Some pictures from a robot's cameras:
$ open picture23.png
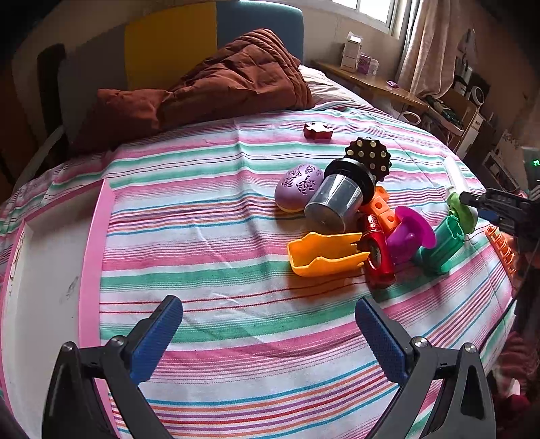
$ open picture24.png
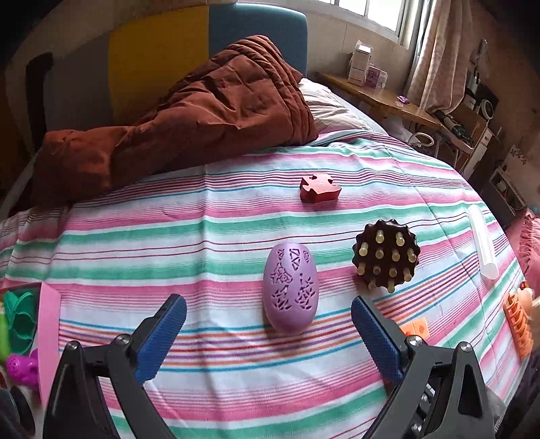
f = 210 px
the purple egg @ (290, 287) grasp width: 42 mm
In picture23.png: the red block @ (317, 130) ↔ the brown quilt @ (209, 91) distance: 190 mm
